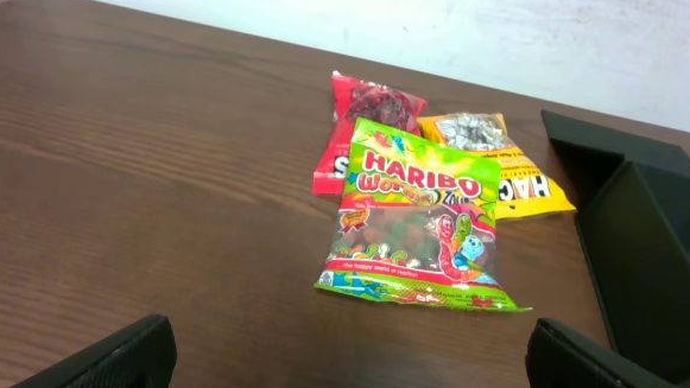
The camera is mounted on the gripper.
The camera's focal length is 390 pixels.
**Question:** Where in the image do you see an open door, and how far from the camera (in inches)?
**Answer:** The camera can't see the open door from here.

